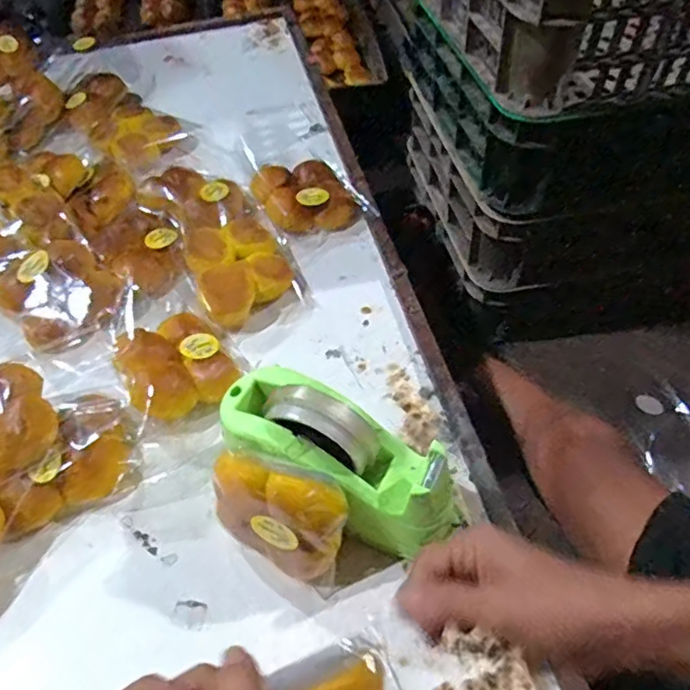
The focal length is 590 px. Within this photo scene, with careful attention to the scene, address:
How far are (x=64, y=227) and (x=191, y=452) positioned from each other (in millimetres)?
327

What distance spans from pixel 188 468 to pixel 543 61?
55.2 centimetres

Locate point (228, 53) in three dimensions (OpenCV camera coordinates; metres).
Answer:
(-0.212, -0.531, 1.068)

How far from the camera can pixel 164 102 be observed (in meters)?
0.981

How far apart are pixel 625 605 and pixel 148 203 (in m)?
0.651

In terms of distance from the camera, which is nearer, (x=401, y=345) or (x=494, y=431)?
(x=401, y=345)

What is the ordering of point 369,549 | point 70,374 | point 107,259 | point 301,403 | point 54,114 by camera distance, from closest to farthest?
point 301,403 < point 369,549 < point 70,374 < point 107,259 < point 54,114

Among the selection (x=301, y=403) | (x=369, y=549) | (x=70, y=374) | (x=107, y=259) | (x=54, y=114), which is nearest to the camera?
(x=301, y=403)

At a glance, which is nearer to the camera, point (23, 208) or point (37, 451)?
point (37, 451)

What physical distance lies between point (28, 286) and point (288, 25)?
2.535 ft

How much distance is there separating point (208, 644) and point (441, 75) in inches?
31.10

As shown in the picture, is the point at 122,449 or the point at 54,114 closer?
the point at 122,449

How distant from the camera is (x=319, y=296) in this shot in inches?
26.78

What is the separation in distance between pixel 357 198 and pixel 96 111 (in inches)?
18.27

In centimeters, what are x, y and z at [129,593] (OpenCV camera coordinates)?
(-17.8, 20.5, 48.4)

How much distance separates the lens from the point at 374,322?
0.654m

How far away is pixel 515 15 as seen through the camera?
0.613m

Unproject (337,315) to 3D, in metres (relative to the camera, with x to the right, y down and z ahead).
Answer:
(-0.008, -0.034, 0.662)

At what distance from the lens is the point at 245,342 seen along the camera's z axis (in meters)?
0.641

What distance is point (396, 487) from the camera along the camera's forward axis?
46.1 centimetres

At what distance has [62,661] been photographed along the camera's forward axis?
456mm

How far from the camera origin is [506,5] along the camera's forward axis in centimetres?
61.8

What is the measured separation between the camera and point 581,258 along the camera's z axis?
2.739ft
